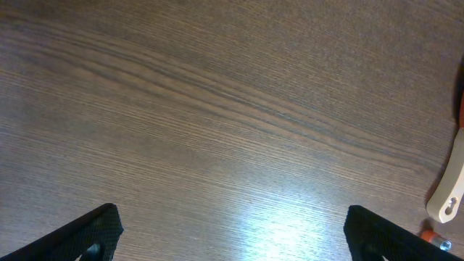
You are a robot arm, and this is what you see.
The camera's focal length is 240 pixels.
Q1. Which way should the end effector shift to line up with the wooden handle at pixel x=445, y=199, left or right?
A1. It's right for the wooden handle at pixel x=445, y=199.

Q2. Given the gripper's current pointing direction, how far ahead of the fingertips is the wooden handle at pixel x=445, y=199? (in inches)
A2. Estimated 5.7 in.

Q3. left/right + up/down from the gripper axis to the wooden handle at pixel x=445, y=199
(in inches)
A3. The gripper should go 9.9 in right and 4.6 in down.

